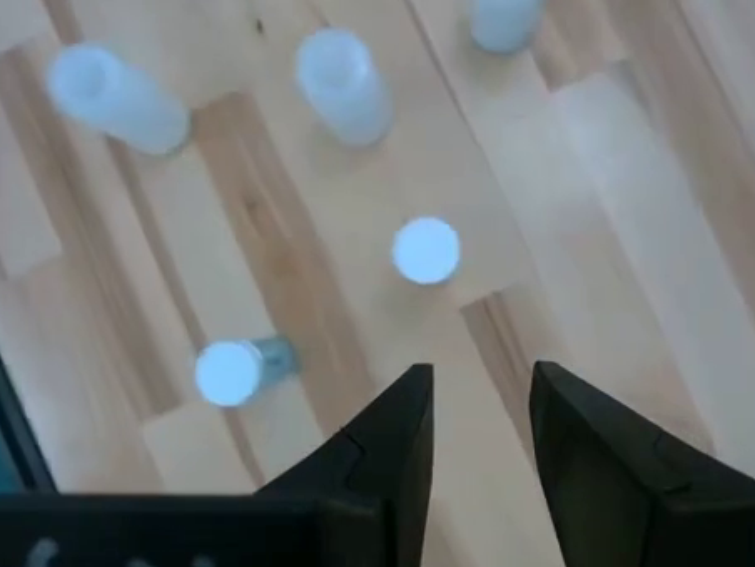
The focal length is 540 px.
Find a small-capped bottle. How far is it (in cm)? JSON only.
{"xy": [426, 251], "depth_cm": 21.5}
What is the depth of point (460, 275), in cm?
27.7
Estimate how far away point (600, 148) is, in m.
0.275
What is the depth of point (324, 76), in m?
0.221
